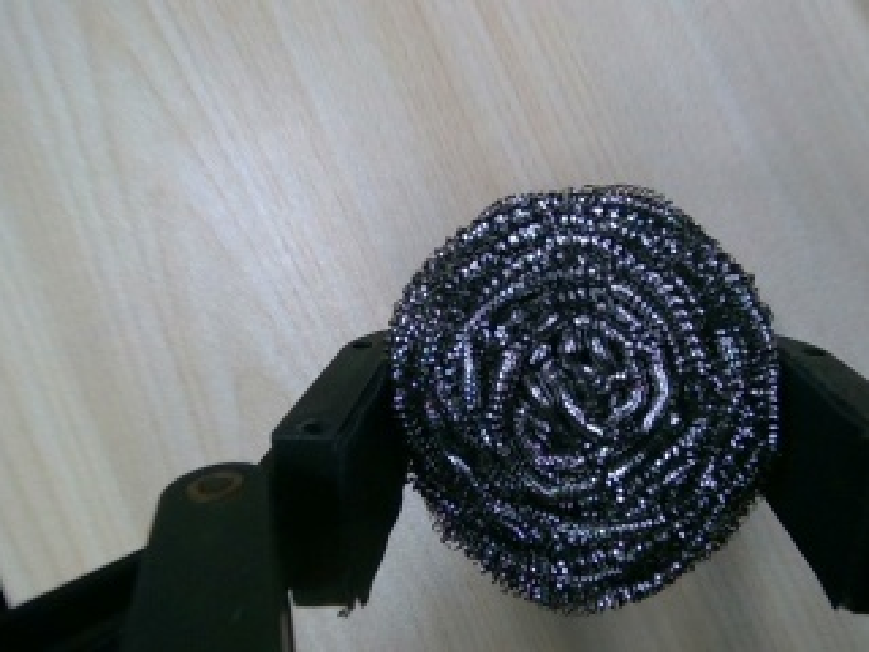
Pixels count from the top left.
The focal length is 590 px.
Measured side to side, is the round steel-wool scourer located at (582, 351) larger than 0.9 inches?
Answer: yes
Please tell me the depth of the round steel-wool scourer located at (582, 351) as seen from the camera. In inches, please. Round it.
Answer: 3 inches
